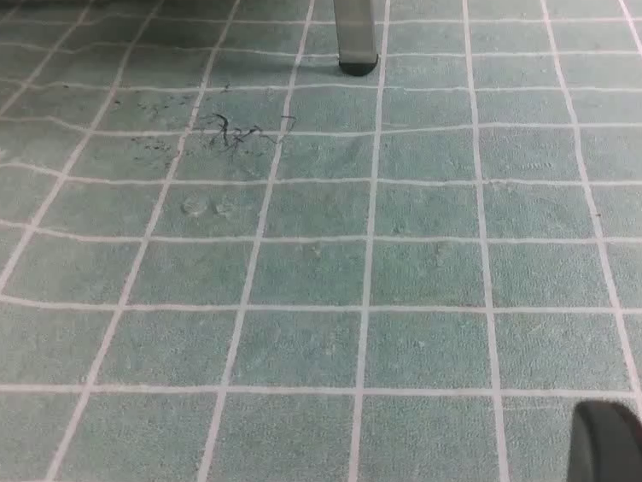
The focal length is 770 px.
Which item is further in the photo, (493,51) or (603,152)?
(493,51)

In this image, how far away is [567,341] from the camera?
10.84 inches

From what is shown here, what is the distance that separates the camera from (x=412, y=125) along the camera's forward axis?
0.39m

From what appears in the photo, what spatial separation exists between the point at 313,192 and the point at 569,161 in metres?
0.12

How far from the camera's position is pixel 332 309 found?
29.7cm

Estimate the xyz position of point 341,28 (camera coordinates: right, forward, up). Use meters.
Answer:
(0.011, 0.417, 0.113)

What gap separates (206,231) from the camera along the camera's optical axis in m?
0.34

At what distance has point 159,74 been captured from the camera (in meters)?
0.45

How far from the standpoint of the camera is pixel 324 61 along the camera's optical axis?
44.2 cm

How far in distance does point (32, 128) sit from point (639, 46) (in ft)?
1.09

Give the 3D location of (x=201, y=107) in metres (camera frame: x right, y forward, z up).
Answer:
(-0.063, 0.416, 0.070)

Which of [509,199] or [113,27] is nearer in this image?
[509,199]

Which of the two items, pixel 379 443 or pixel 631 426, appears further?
pixel 379 443

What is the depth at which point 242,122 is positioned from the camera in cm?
40.1

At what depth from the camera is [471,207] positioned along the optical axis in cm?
33.7

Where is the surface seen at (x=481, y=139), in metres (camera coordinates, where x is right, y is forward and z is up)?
(0.078, 0.374, 0.049)

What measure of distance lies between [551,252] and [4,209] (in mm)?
243

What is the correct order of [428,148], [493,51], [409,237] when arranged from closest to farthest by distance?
[409,237], [428,148], [493,51]

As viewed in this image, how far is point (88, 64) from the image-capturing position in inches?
18.15

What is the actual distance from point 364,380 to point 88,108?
238mm

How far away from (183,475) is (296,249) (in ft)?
0.36

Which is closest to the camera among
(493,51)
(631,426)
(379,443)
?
(631,426)

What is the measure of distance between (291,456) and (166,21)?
333mm
